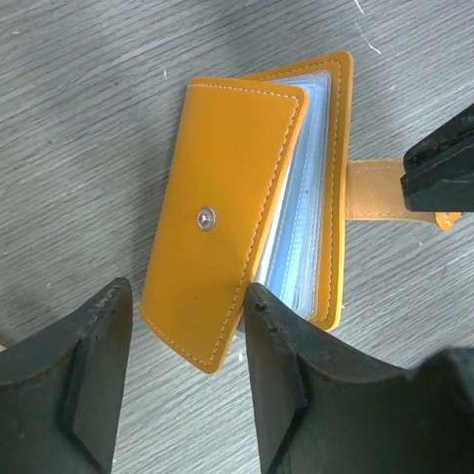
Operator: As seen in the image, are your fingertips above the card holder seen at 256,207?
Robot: no
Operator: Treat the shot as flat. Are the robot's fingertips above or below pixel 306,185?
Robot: below
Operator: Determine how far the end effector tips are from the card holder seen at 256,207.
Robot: 0.037 meters
